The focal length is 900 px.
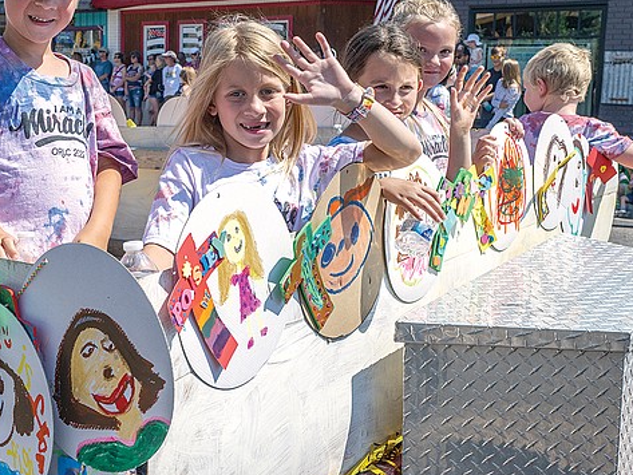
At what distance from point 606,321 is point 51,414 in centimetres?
117

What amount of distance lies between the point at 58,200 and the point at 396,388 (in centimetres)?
99

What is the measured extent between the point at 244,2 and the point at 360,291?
15.4 m

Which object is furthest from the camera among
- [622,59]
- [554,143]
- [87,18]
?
[87,18]

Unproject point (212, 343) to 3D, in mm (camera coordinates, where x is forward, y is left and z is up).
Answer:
(1599, 189, -188)

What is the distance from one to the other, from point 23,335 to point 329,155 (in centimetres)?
100

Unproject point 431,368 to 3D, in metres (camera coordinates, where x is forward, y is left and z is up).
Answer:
(2.01, -0.24, -0.28)

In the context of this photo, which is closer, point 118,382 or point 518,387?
point 118,382

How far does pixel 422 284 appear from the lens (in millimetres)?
2395

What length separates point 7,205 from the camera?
2.19m

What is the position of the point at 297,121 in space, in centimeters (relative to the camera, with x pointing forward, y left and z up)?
(226, 5, 29)

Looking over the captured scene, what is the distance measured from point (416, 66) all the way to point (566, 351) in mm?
1346

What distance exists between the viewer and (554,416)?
1995 mm

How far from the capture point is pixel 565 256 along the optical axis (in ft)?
9.29

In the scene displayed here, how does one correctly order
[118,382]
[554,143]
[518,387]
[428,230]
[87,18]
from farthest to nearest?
1. [87,18]
2. [554,143]
3. [428,230]
4. [518,387]
5. [118,382]

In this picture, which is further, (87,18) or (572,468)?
(87,18)

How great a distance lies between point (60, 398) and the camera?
1.46 m

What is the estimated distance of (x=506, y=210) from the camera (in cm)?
291

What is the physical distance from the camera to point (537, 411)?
2.01 m

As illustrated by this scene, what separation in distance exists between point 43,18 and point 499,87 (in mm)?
10433

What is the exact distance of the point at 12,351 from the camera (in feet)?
4.89

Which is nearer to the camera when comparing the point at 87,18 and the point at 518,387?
the point at 518,387

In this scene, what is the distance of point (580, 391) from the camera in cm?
198
